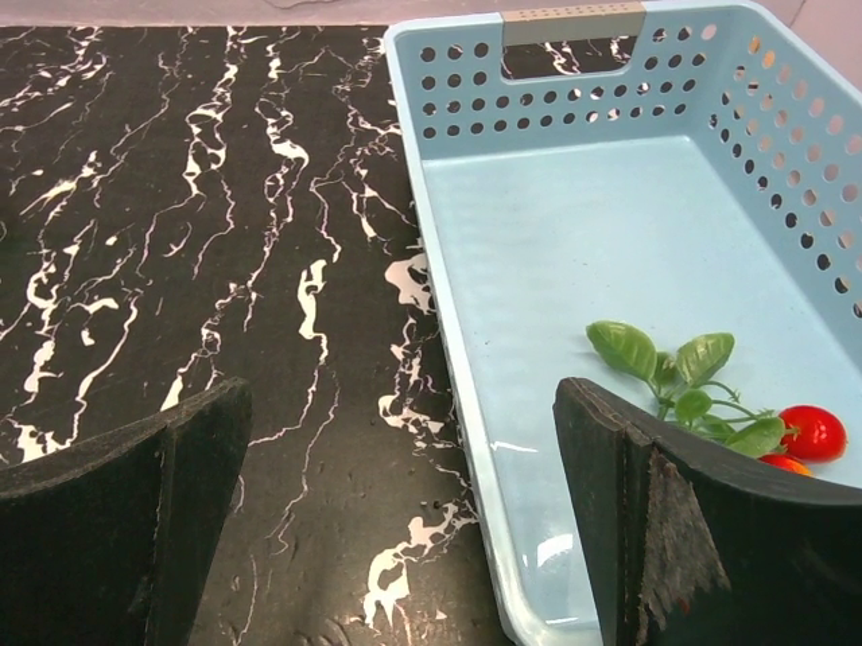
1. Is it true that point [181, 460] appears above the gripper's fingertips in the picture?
No.
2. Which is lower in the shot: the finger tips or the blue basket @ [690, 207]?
The finger tips.
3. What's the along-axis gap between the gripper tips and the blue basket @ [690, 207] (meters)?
About 0.168 m.
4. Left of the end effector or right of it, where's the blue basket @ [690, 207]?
Right.
